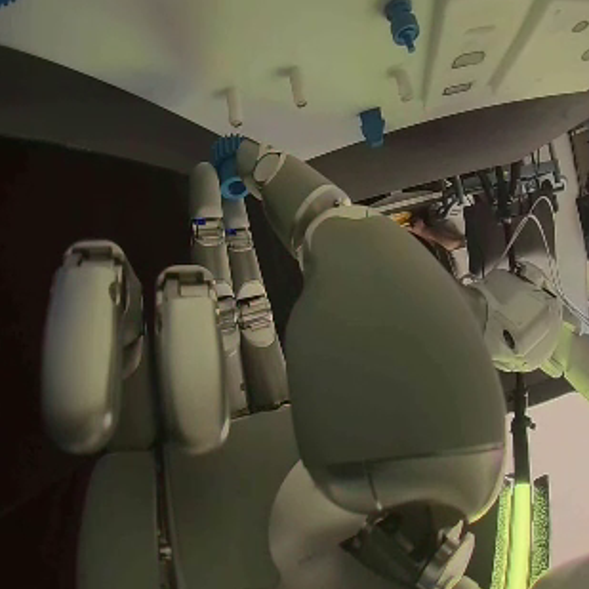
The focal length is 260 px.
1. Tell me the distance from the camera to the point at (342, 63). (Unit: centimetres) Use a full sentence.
The point at (342, 63) appears at a camera distance of 12.6cm.
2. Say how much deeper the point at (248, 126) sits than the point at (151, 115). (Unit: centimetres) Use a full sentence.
In this image, the point at (248, 126) is behind the point at (151, 115) by roughly 4.2cm.
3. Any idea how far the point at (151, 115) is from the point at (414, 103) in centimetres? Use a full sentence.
distance from the point at (151, 115) to the point at (414, 103) is roughly 20.8cm
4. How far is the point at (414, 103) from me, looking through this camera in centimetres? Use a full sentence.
The distance between the camera and the point at (414, 103) comes out to 18.1cm.
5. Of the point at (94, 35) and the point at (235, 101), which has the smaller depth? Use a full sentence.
Of the point at (94, 35) and the point at (235, 101), the shallower in depth is the point at (94, 35).
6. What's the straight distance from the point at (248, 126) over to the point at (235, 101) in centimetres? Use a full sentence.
The Euclidean distance from the point at (248, 126) to the point at (235, 101) measures 5.5cm.
